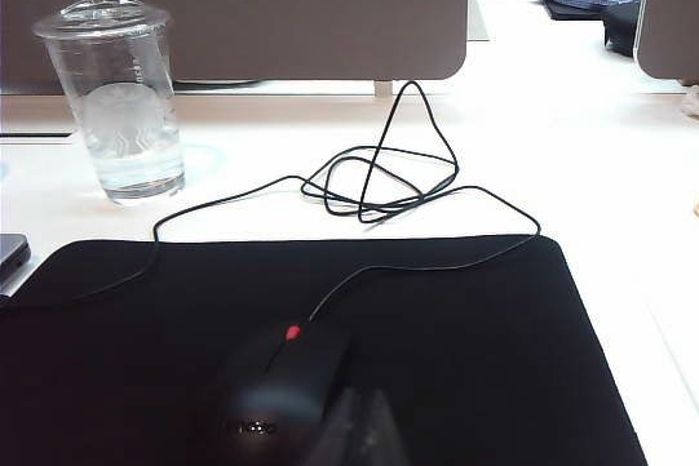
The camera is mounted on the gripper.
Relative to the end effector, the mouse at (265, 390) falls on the left.
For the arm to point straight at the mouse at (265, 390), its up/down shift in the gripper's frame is 0.135 metres down.
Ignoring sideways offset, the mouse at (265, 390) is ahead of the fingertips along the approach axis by 0.115 metres.
